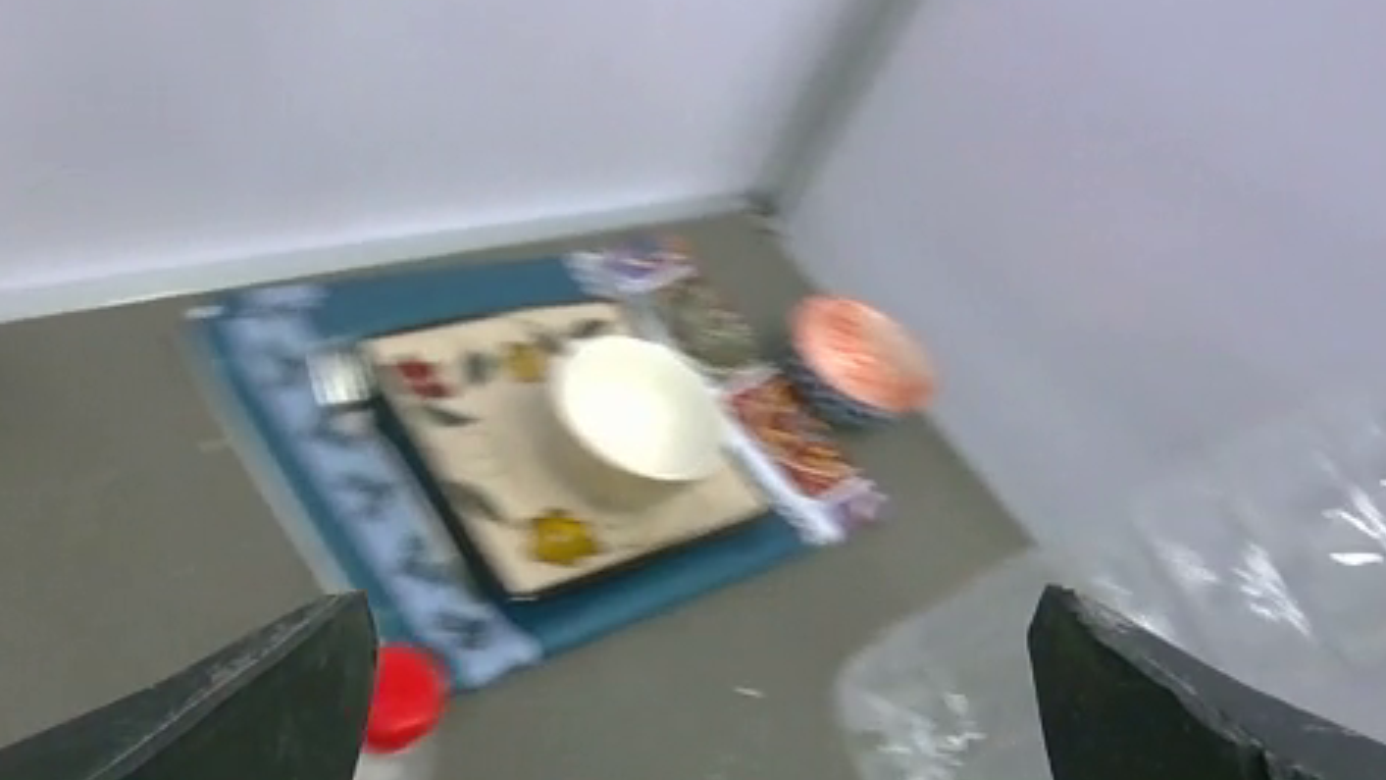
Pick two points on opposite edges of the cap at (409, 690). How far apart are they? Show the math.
True size ≈ 3.2 cm
Endpoints: (400, 748), (416, 649)
Apparent size = √((416 - 400)² + (748 - 649)²) = 100 px
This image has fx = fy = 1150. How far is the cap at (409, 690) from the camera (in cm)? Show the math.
Depth = focal length · true size / apparent size = 1150 · 3.2 / 100 = 36.8 cm
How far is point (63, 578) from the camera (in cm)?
57.9
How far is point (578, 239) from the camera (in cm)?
93.0
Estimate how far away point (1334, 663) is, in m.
0.276
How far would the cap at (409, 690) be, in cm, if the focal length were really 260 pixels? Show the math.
Depth = focal length · true size / apparent size = 260 · 3.2 / 100 = 8.3 cm
